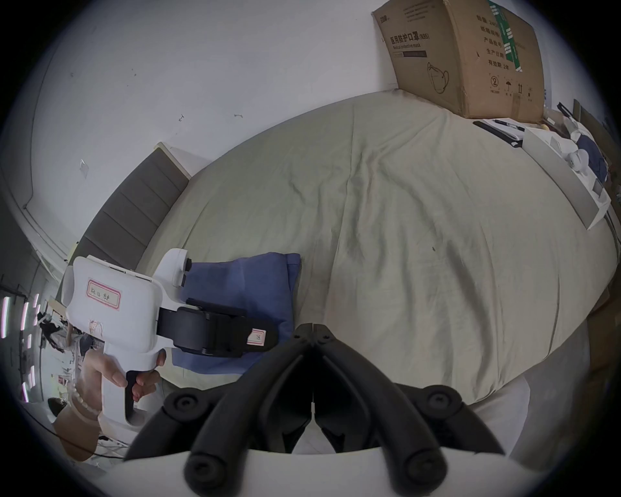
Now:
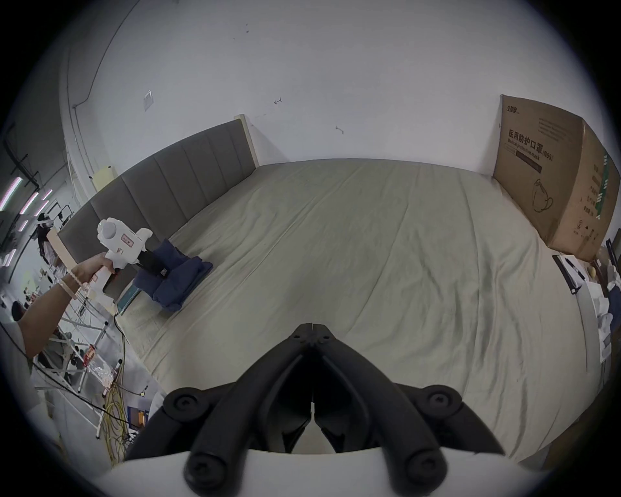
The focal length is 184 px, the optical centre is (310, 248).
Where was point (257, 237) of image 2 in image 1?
[185, 230]
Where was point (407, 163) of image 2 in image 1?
[305, 114]
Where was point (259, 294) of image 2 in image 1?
hidden
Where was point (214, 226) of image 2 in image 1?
[162, 239]
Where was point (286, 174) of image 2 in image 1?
[208, 173]
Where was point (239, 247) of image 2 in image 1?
[175, 243]
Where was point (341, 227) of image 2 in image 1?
[235, 191]
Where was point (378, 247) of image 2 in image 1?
[257, 191]
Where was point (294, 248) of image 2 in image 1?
[204, 223]
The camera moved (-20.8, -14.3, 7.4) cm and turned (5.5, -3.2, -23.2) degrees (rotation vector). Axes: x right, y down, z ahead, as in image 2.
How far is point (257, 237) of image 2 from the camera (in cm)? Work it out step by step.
Same point in image 1: (185, 230)
Lens distortion: too large to triangulate
Depth ≈ 51.2 cm
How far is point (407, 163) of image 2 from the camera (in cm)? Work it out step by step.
Same point in image 1: (305, 114)
Lens distortion: too large to triangulate
Depth ≈ 79.1 cm
